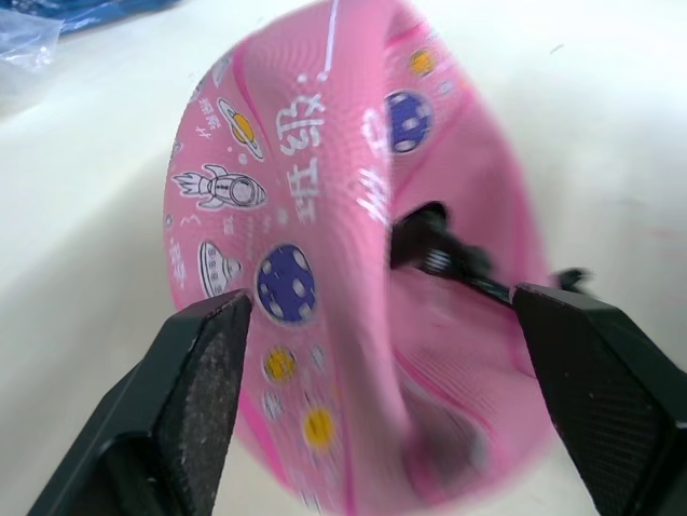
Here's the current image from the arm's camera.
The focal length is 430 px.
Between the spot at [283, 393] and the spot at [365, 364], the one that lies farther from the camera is the spot at [283, 393].
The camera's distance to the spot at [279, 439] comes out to 0.115 meters.
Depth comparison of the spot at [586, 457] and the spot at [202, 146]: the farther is the spot at [202, 146].
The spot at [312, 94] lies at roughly 0.093 meters from the camera.
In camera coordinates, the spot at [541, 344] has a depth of 0.090 meters.
